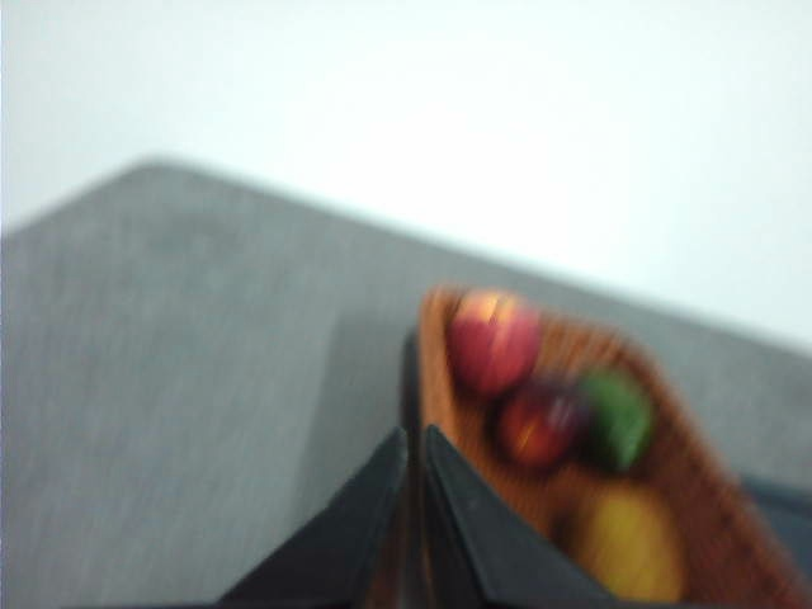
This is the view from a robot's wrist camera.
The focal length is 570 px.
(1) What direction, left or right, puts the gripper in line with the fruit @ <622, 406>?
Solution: right
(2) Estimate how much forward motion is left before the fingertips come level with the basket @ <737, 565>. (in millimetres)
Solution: 134
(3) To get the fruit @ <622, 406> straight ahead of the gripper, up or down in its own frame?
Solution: down
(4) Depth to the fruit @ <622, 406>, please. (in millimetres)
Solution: 388
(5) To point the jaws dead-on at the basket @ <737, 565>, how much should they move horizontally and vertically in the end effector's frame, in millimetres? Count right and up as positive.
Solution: (+170, -166)
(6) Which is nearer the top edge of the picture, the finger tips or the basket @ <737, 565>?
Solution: the finger tips
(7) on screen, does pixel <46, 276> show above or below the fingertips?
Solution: above
